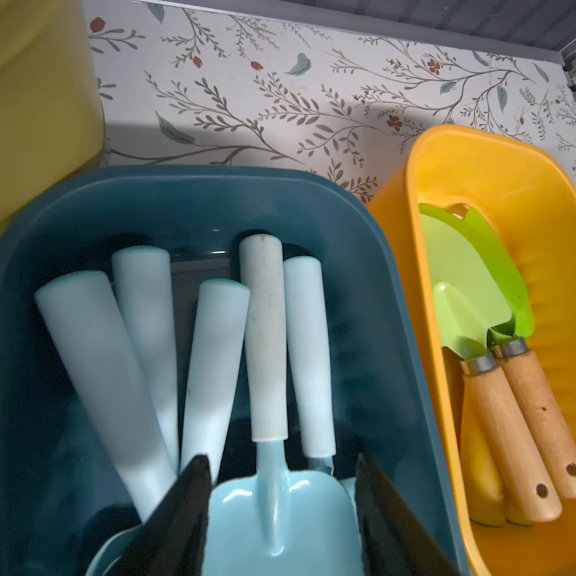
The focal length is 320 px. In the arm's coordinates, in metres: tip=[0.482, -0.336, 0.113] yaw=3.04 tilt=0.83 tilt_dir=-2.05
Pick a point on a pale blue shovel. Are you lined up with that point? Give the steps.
Pale blue shovel: at (279, 503)
Where the gripper would land, going straight down: (231, 441)
Offset right in the image ≈ 0.018 m
Offset up in the image ≈ -0.022 m
Image right, in the arm's axes = (cos(yaw), sin(yaw)) = (cos(3.04), sin(3.04)) = (-0.995, 0.101)
Image up, in the arm's axes = (-sin(yaw), cos(yaw)) = (-0.101, -0.995)
Move = offset right · image right + offset up · image up = 0.018 · (-0.995, 0.101) + (-0.022) · (-0.101, -0.995) = (-0.016, 0.024) m
New position = tip + move = (0.482, -0.336) + (-0.016, 0.024) = (0.466, -0.312) m
Distance to move = √((-0.016)² + 0.024²) = 0.029 m
Lined up (within 0.02 m)? 0.029 ≥ 0.02, so no
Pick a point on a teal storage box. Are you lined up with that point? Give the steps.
Teal storage box: at (169, 179)
Where the gripper would land, going straight down: (231, 441)
Offset right in the image ≈ -0.038 m
Offset up in the image ≈ 0.097 m
Image right, in the arm's axes = (cos(yaw), sin(yaw)) = (cos(3.04), sin(3.04)) = (-0.995, 0.101)
Image up, in the arm's axes = (-sin(yaw), cos(yaw)) = (-0.101, -0.995)
Move = offset right · image right + offset up · image up = -0.038 · (-0.995, 0.101) + 0.097 · (-0.101, -0.995) = (0.028, -0.100) m
New position = tip + move = (0.482, -0.336) + (0.028, -0.100) = (0.510, -0.436) m
Distance to move = √(0.028² + (-0.100)²) = 0.104 m
Lined up (within 0.02 m)? 0.104 ≥ 0.02, so no
